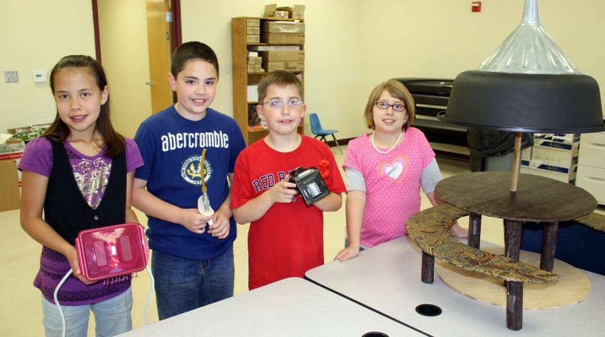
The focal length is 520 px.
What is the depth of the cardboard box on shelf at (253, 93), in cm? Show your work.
Endpoints: (252, 85), (252, 103)
Physical size ≈ 21.9 cm
Size in pixels = 103 - 85 = 18 px
Distance from the camera = focal length * physical size / size in pixels = 520 * 21.9 / 18 = 632.7 cm
